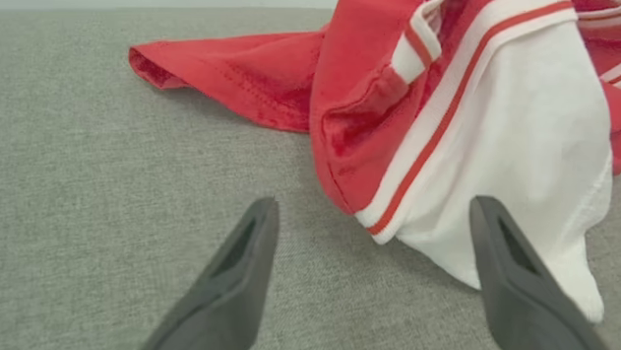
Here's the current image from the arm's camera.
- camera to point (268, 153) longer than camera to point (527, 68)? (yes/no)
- yes
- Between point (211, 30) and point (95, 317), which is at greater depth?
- point (211, 30)
